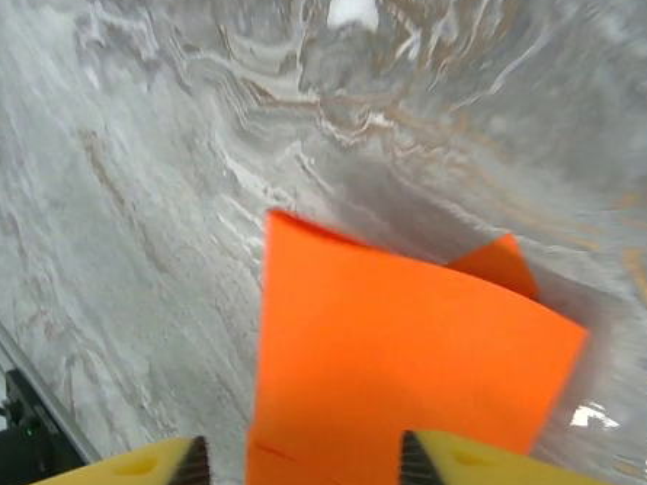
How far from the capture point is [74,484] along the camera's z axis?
7.2 cm

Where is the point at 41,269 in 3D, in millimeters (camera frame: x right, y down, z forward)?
(-219, 21, 429)

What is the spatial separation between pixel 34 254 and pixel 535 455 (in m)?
0.407

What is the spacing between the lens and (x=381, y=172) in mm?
173

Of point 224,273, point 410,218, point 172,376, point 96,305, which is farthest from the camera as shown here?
point 96,305

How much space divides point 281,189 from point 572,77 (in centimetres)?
10.8

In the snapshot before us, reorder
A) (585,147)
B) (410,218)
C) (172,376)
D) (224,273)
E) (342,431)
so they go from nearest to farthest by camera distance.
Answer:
(585,147) < (410,218) < (342,431) < (224,273) < (172,376)

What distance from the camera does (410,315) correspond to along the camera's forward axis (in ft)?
0.532

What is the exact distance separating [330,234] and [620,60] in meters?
0.095

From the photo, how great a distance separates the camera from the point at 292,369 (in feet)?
0.654

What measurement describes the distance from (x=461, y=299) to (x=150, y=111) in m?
0.190

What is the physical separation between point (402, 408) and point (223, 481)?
0.439 ft

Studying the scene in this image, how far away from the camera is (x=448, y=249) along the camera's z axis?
16.0 centimetres

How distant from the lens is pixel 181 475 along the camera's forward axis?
7.6 centimetres

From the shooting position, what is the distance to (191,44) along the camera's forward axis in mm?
239

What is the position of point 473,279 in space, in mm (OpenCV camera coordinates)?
(38, 9, 147)

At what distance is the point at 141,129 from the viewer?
282mm

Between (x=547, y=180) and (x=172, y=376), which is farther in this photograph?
(x=172, y=376)

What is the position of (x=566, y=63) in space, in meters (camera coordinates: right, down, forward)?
(0.055, -0.041, 0.130)

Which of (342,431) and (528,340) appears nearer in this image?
(528,340)

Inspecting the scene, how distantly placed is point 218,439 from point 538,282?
179 mm

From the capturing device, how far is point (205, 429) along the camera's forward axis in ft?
0.892

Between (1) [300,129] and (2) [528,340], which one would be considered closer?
(2) [528,340]
